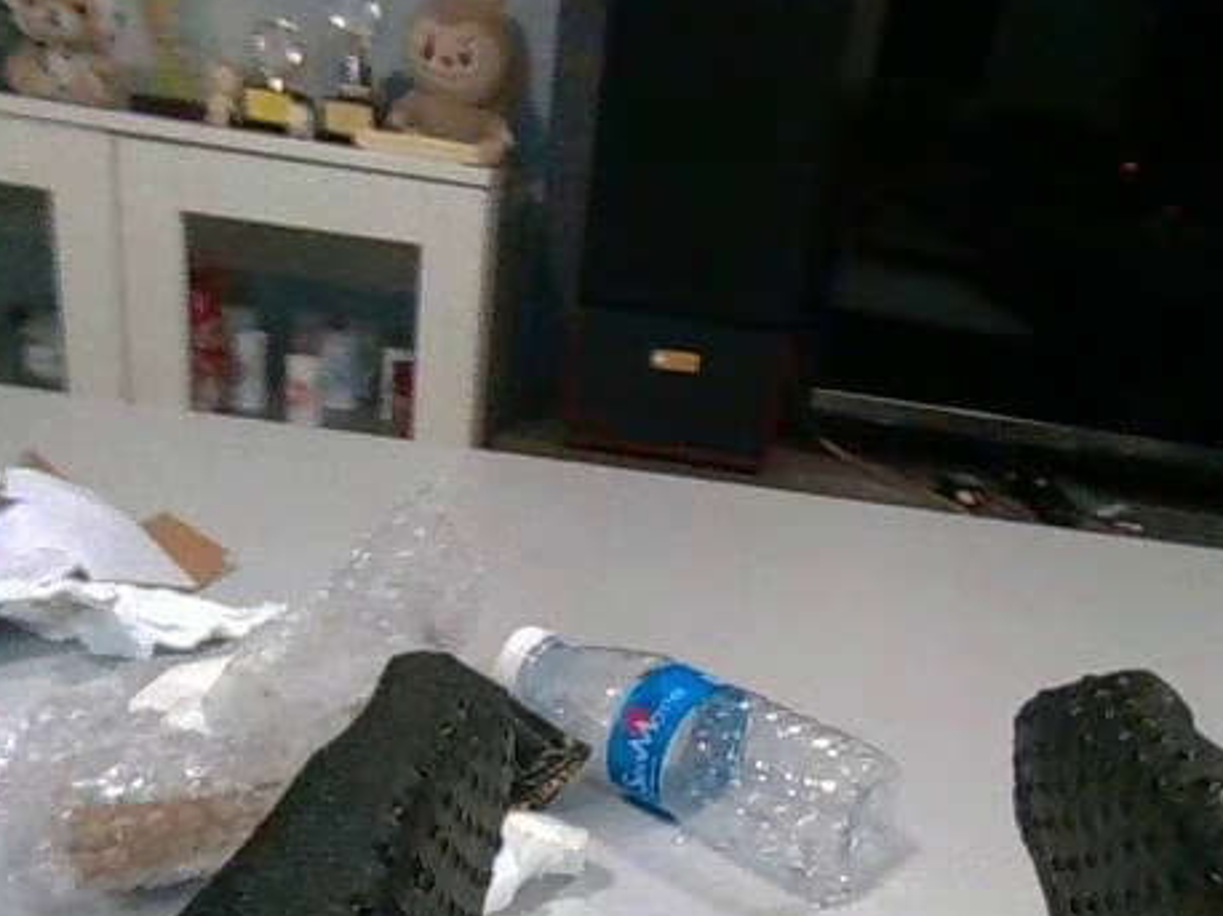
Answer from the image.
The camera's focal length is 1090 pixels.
The maximum extent of the bottle at (765, 781) is roughly 15.5 cm.
Edge to edge, the bottle at (765, 781) spans 4.7 cm.
